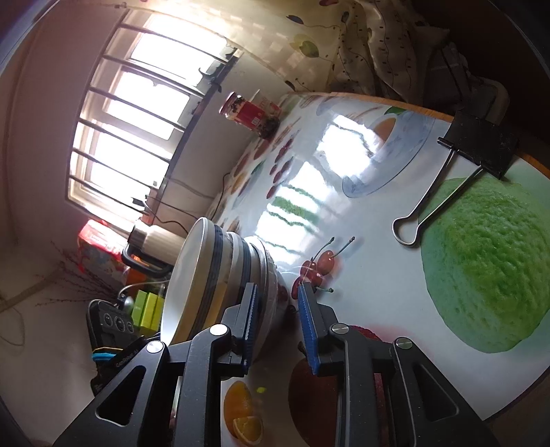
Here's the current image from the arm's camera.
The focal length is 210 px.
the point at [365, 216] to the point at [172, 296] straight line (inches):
7
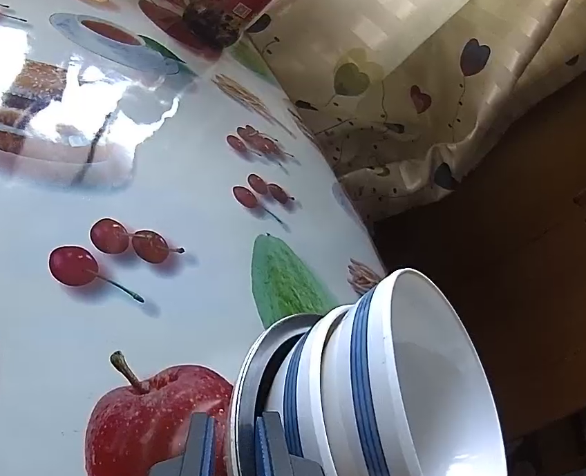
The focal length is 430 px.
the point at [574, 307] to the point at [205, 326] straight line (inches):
37
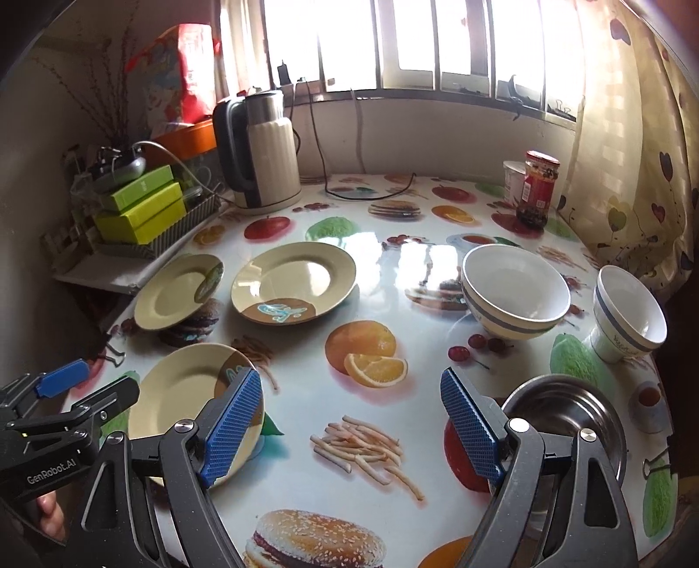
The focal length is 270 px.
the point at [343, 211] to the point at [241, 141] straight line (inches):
9
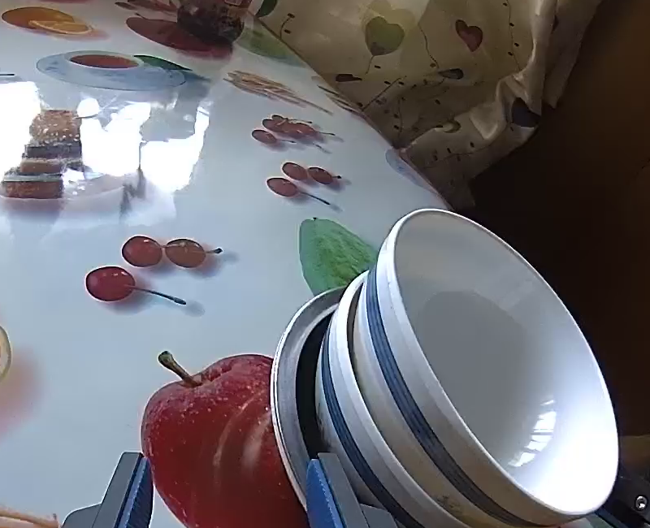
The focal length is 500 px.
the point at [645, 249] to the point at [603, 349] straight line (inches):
9
